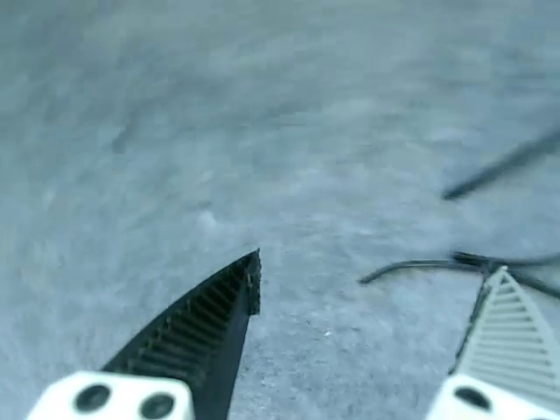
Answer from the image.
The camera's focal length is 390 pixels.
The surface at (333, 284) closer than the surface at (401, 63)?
no
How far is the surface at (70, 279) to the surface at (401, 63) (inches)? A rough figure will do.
8
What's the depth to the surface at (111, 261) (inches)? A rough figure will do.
8
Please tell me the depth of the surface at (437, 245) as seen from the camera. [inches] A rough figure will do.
8
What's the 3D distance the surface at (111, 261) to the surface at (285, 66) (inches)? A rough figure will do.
5
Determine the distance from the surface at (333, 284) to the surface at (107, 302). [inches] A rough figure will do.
5
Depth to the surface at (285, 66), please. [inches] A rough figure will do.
7
